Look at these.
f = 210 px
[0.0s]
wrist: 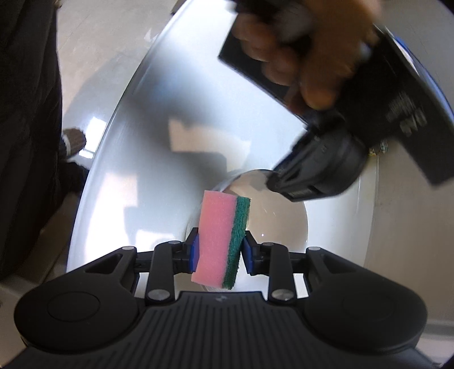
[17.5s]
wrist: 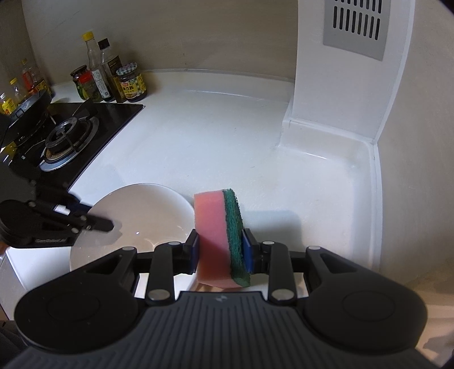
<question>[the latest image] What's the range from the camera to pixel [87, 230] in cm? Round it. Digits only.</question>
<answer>21</answer>
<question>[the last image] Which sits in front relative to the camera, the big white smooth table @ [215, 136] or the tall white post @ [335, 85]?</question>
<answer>tall white post</answer>
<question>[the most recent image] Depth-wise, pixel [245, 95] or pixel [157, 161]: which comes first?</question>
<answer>pixel [157, 161]</answer>
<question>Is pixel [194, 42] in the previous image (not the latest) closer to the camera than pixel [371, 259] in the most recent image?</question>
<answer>no</answer>
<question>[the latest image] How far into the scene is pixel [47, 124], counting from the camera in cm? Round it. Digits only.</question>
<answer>57</answer>
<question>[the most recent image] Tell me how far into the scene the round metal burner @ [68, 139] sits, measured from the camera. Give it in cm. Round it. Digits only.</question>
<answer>39</answer>
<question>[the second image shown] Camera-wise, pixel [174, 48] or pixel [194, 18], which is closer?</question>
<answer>pixel [194, 18]</answer>
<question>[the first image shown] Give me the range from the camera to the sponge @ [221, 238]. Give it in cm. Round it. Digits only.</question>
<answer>12</answer>
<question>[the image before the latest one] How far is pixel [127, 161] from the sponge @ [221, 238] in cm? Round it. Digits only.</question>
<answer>14</answer>
